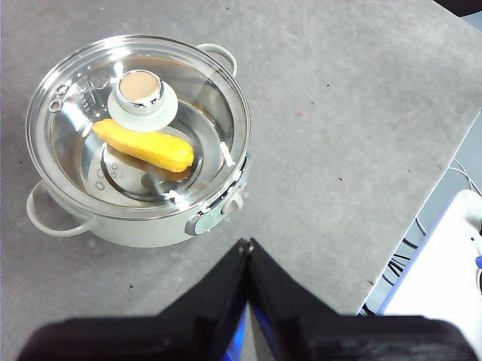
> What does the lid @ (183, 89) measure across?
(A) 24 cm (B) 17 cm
(A)
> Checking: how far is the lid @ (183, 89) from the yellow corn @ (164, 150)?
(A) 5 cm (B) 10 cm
(B)
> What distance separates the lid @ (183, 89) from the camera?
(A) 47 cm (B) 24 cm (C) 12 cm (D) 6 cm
(A)
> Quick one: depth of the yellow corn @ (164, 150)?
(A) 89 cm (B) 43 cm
(B)
